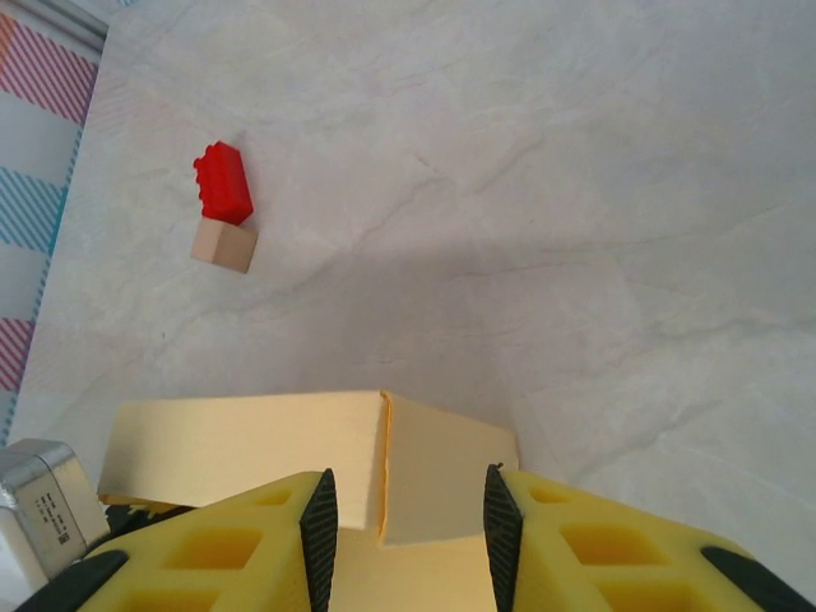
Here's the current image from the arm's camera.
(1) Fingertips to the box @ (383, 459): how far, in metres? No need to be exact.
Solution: approximately 0.05 m
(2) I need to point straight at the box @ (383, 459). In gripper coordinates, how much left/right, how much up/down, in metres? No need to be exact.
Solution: 0.01 m to the left, 0.03 m down
